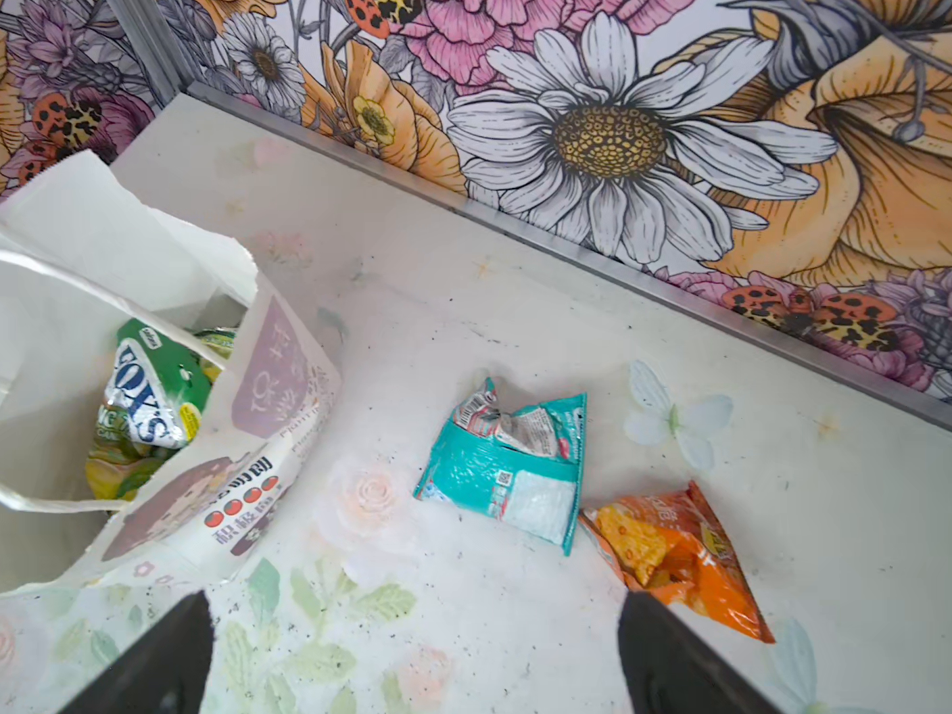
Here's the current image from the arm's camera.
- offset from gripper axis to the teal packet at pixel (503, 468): 8.0 cm to the right / 17.1 cm down
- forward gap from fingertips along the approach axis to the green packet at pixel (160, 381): 20.9 cm
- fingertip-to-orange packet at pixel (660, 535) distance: 32.8 cm
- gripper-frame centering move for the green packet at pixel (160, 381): 17.0 cm to the left / 6.3 cm down
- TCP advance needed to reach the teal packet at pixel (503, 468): 25.2 cm
